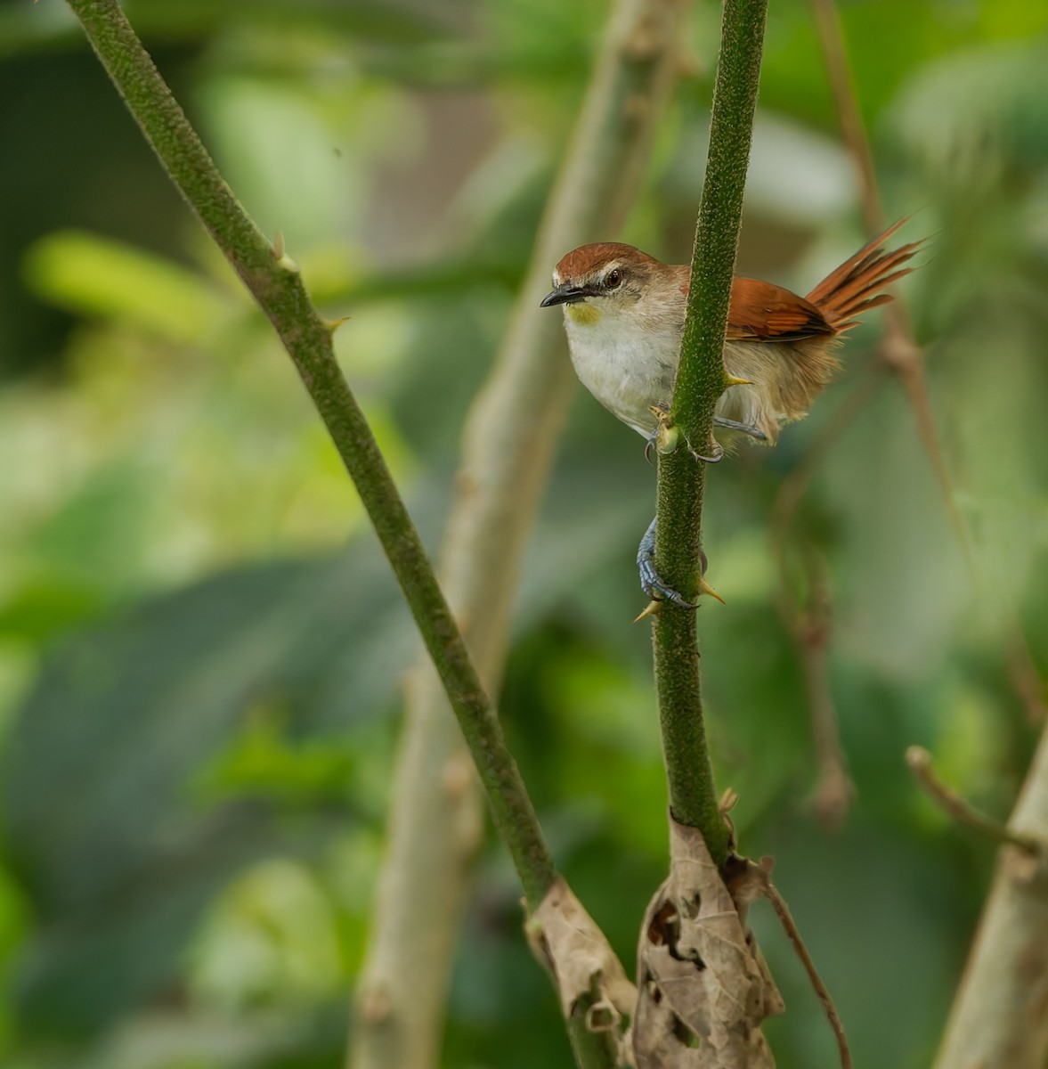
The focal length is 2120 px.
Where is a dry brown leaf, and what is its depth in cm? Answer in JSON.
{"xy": [582, 963], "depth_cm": 59.5}
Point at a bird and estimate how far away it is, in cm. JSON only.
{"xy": [755, 344], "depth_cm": 61.1}
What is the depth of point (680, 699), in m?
0.53
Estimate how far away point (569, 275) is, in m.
0.64
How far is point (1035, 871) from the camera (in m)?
0.78
